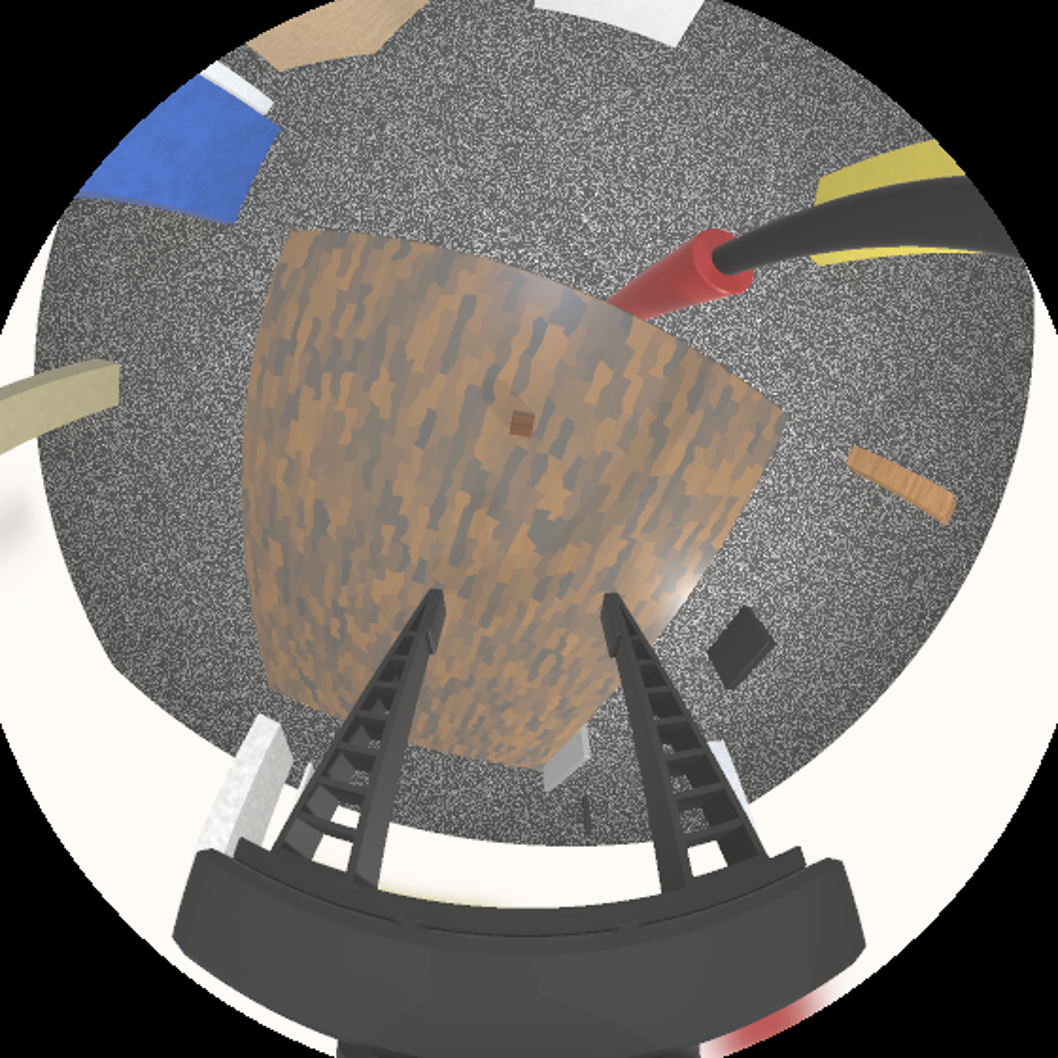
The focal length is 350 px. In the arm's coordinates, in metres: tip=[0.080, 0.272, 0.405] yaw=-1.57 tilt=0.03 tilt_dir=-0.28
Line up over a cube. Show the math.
Cube: at (522, 424)
Where the gripper would land: (524, 434)
Error right in the picture ≈ -0.003 m
Error up in the picture ≈ 0.017 m
Picture right, in the arm's axes = (cos(yaw), sin(yaw)) = (cos(-1.57), sin(-1.57)) = (0.001, -1.000)
Picture up, in the arm's axes = (-sin(yaw), cos(yaw)) = (1.000, 0.001)
Move = error right · picture right + error up · picture up = -0.003 · (0.001, -1.000) + 0.017 · (1.000, 0.001) = (0.017, 0.003) m
Target = tip + move = (0.080, 0.272) + (0.017, 0.003) = (0.097, 0.275) m
Distance to move = √(0.017² + 0.003²) = 0.017 m
Lined up to begin with (within 0.02 m)? 0.017 < 0.02, so yes
